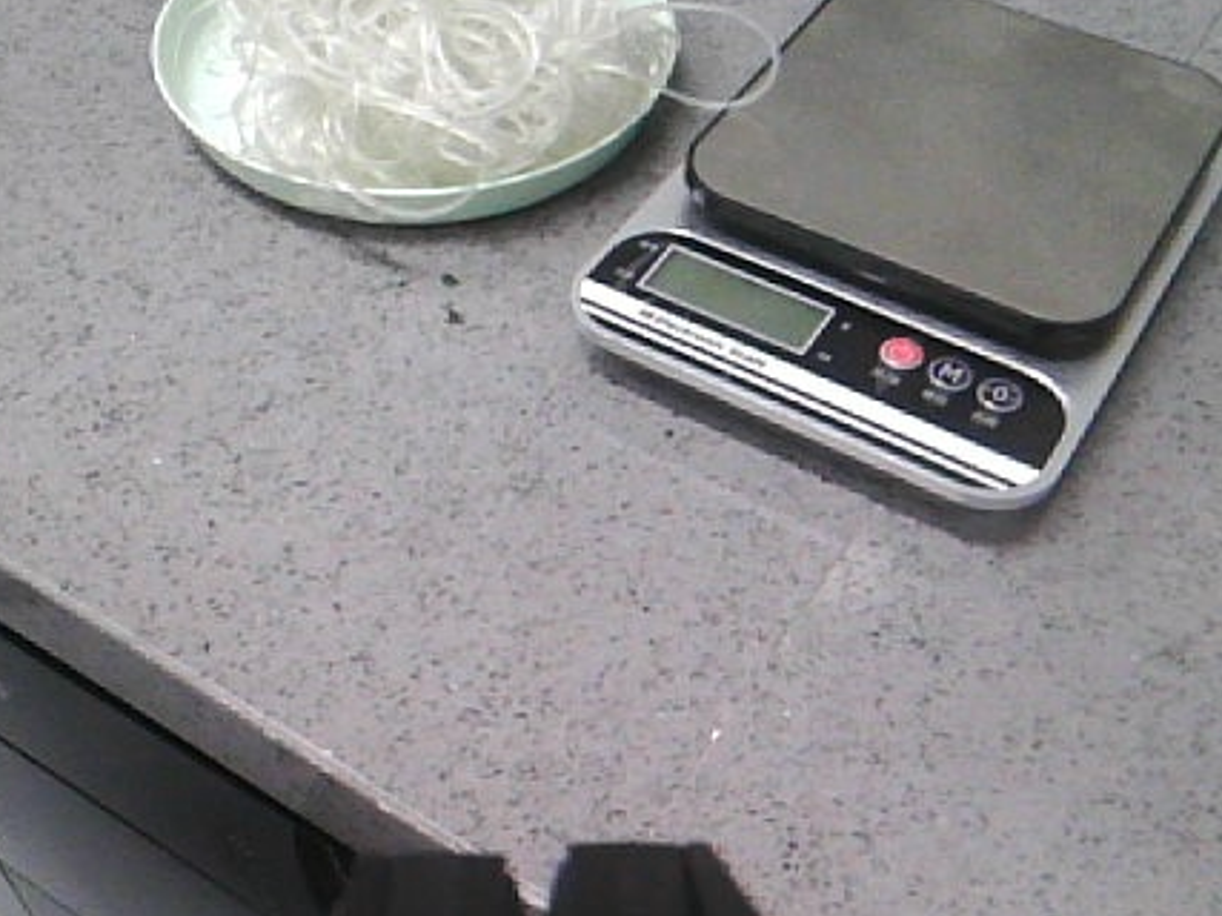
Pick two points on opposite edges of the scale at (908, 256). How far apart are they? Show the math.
Physical size ≈ 14.0 cm
Edge pixels: (720, 117), (1143, 329)
Size in the image = sqrt((1143 - 720)^2 + (329 - 117)^2) = 473 px
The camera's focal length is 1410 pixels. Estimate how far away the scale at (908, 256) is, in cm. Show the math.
Depth = focal length * physical size / size in the image = 1410 * 14.0 / 473 = 41.7 cm
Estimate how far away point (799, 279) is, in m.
0.417
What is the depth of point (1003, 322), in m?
0.395
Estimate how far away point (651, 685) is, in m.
0.357
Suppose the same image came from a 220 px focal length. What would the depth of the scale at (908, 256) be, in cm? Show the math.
Depth = focal length * physical size / size in the image = 220 * 14.0 / 473 = 6.5 cm
